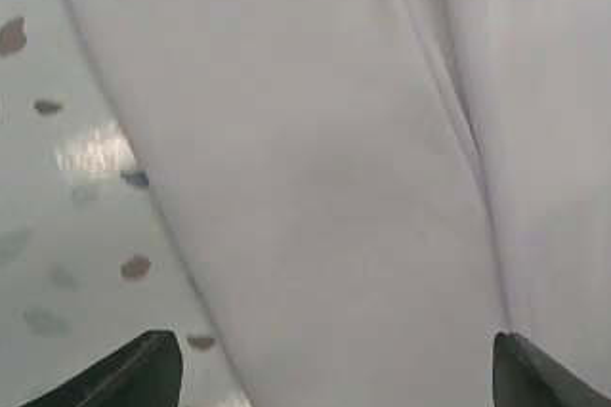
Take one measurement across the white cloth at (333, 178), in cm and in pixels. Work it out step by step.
Actual size ≈ 12.4 cm
Opposite edges: (178, 245), (464, 123)
Size in pixels = √((464 - 178)² + (245 - 123)²) = 311 px
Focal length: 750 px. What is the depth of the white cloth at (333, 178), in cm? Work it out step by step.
Depth = focal length × actual size / size in pixels = 750 × 12.4 / 311 = 29.9 cm
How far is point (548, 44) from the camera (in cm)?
32.2
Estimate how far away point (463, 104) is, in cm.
30.8
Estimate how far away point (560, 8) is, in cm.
32.4
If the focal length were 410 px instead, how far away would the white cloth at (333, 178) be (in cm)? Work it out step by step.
Depth = focal length × actual size / size in pixels = 410 × 12.4 / 311 = 16.3 cm
